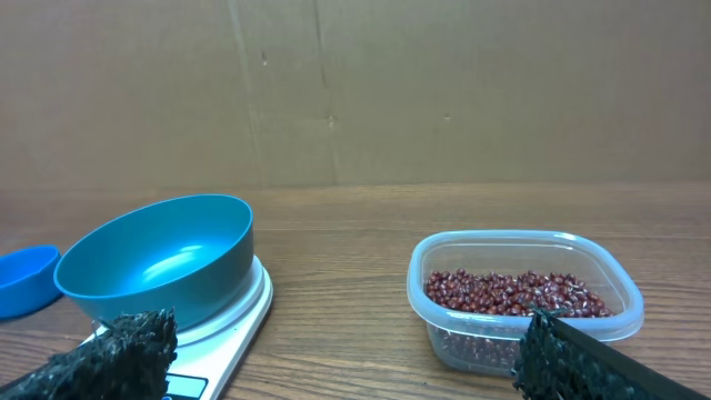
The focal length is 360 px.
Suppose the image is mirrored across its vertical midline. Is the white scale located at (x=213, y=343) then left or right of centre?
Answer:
Right.
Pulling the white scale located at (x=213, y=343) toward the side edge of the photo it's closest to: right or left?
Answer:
Left.
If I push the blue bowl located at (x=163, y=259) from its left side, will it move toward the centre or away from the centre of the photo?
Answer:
Toward the centre.
